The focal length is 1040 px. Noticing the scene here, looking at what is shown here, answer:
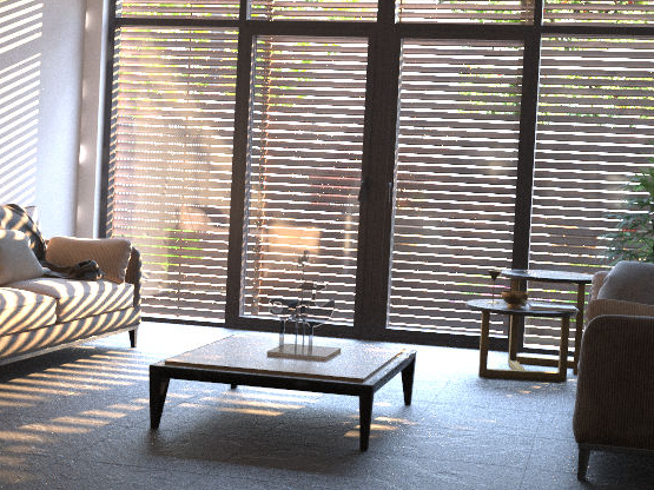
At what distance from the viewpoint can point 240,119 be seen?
8187mm

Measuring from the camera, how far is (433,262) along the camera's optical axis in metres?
7.91

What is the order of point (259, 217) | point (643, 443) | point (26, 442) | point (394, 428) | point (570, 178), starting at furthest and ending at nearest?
point (259, 217)
point (570, 178)
point (394, 428)
point (26, 442)
point (643, 443)

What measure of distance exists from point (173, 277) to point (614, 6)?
4.00 metres

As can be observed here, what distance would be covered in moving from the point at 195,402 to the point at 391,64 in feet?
11.3

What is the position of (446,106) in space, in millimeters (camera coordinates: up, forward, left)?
(1048, 7836, -901)

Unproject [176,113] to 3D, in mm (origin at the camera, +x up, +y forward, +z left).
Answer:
(1053, 8404, 1204)

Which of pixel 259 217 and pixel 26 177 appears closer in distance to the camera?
pixel 26 177

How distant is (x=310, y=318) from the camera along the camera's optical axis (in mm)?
5202

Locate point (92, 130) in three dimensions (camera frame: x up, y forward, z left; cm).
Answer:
(92, 840, 186)

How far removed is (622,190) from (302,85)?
2.57 metres

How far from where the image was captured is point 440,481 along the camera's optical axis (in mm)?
4156

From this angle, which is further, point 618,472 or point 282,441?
point 282,441

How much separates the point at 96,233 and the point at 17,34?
176cm

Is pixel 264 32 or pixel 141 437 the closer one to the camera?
pixel 141 437

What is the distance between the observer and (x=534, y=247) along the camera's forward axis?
25.3ft

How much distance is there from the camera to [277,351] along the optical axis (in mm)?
5136

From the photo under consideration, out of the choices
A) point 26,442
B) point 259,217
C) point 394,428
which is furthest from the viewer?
point 259,217

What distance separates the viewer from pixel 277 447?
4599 mm

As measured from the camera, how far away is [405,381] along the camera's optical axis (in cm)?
560

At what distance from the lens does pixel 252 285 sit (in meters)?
8.29

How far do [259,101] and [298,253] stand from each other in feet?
4.05

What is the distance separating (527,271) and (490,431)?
240 centimetres
